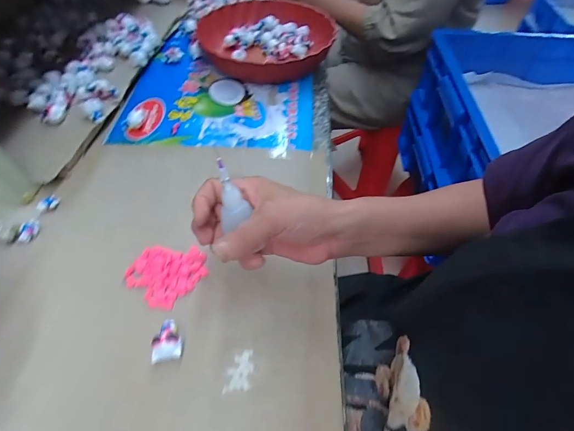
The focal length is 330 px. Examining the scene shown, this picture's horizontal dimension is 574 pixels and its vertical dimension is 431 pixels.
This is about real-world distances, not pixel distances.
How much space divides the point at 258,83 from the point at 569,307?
515 millimetres

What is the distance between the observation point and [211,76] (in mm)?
579

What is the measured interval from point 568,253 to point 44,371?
0.45m

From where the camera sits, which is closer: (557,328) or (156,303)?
(557,328)

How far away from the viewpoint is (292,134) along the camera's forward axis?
493 mm

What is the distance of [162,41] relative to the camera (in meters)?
0.61

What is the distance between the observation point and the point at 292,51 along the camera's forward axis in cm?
59.4

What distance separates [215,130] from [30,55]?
35.4 centimetres

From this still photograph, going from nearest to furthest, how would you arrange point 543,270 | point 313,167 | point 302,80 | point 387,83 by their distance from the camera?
point 543,270 < point 313,167 < point 302,80 < point 387,83

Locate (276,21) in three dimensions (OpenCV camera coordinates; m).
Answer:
(-0.020, -0.374, 0.634)

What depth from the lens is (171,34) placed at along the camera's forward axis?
2.194ft

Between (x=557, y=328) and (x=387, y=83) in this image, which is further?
(x=387, y=83)

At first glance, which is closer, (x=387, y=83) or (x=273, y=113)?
(x=273, y=113)

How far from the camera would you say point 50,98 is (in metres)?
0.48

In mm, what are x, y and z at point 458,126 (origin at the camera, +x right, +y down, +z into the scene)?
(284, -147, 542)

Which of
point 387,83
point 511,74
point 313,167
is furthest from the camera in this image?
point 387,83

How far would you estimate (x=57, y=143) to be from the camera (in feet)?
1.49

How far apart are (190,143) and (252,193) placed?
23.5 cm

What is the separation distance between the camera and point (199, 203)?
0.29 m

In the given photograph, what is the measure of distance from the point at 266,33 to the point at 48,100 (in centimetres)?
38.1

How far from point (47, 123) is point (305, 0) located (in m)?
0.59

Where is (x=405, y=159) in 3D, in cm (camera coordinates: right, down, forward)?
(29.8, -14.0, 82.6)

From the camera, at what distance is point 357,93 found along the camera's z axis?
83.2 centimetres
